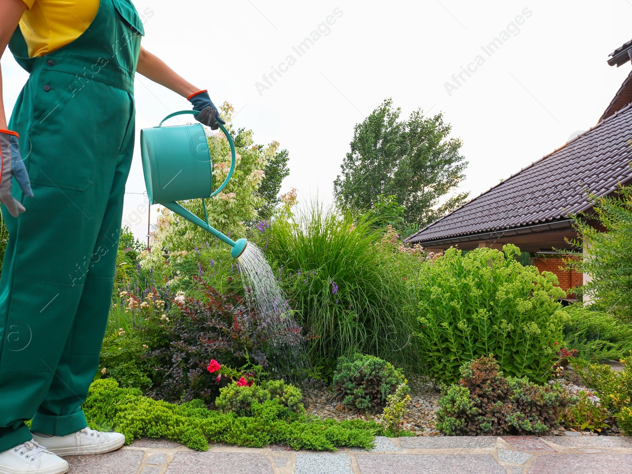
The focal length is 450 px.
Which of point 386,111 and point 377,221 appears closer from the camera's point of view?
point 377,221

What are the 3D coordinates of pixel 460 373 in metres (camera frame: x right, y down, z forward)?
(0.86, 0.81, 2.69)

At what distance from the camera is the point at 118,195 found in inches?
71.1

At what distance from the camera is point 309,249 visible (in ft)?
10.9

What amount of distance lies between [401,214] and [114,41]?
20325 millimetres

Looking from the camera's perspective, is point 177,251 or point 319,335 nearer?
point 319,335

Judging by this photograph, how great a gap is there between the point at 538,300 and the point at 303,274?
152 centimetres

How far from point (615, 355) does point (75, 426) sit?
413cm

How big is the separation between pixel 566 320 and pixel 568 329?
1.69m

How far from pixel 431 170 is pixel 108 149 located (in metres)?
25.3

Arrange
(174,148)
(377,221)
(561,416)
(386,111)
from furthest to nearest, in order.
(386,111) > (377,221) > (561,416) > (174,148)

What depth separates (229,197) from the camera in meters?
7.09

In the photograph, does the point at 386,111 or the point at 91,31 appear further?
the point at 386,111

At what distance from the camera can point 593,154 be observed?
362 inches

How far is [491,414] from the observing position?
7.36ft

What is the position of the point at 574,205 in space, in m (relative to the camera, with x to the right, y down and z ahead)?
(3.85, -0.46, 6.85)

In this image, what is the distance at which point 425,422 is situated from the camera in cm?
253

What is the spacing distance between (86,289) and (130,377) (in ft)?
3.47

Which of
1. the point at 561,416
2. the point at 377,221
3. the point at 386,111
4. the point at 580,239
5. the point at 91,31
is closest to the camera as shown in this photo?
the point at 91,31

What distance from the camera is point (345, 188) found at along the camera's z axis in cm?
2473

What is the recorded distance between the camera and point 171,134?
1983 mm

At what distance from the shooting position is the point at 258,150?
27.2 ft

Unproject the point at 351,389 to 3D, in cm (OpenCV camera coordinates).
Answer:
(20, 87, 258)
